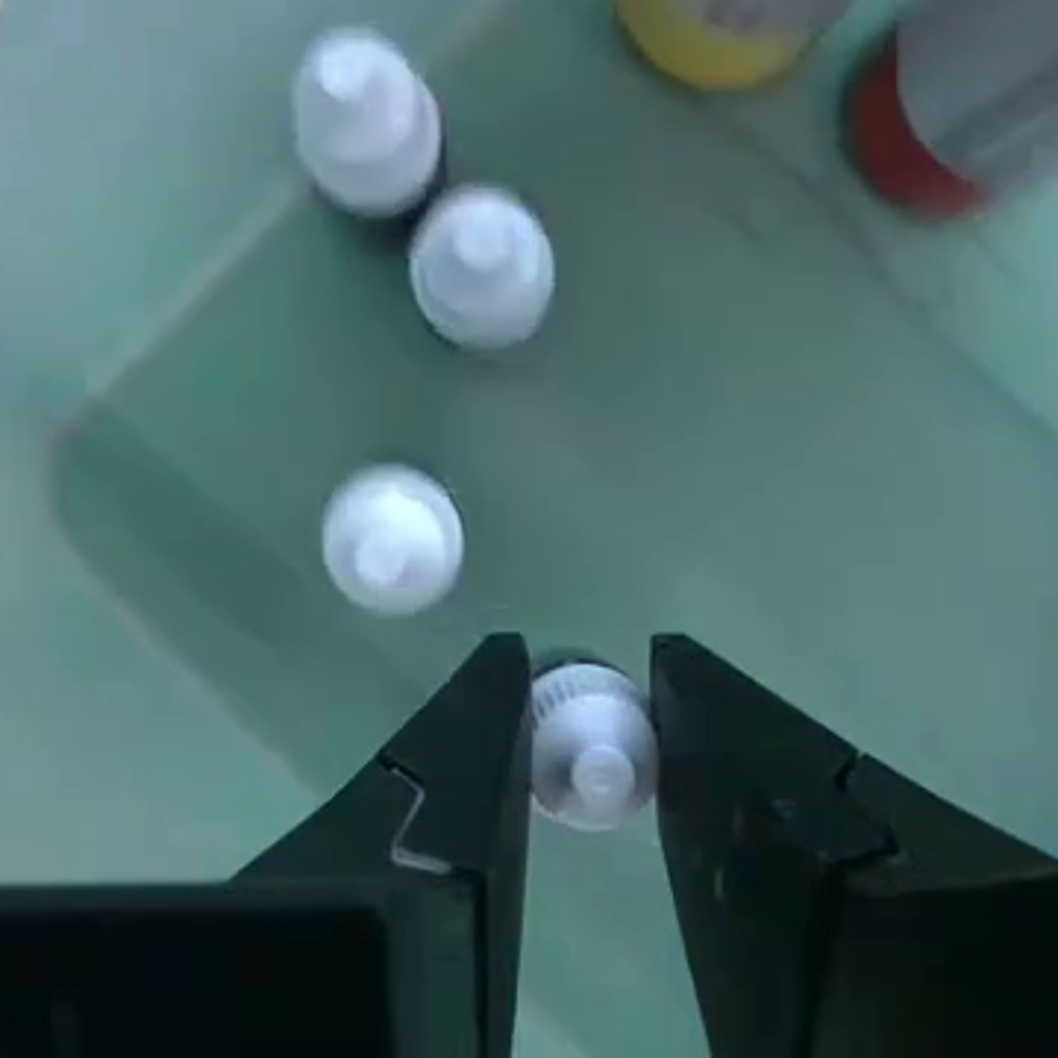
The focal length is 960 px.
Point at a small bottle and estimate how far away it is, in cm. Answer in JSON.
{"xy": [365, 116], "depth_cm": 10.4}
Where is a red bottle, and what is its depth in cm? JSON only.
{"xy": [1012, 89], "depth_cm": 10.7}
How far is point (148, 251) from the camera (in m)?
0.148
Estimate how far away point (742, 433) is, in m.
0.153
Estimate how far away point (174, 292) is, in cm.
14.9
